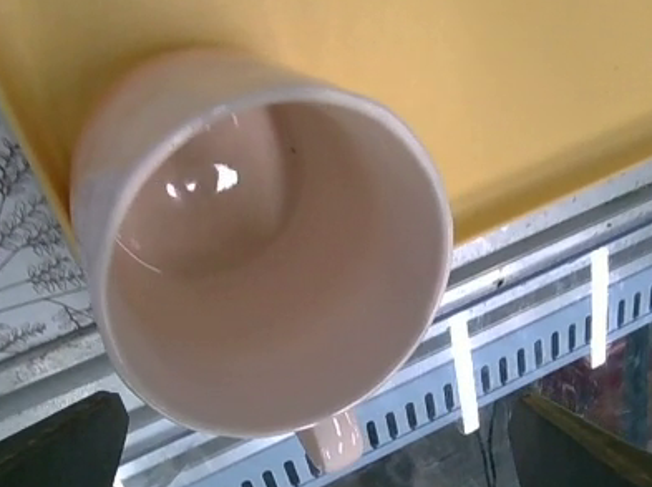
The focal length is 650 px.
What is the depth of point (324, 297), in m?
0.199
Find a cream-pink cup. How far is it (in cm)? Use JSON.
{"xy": [262, 221], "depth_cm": 23.1}
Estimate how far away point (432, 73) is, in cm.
23.6
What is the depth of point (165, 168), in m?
0.210
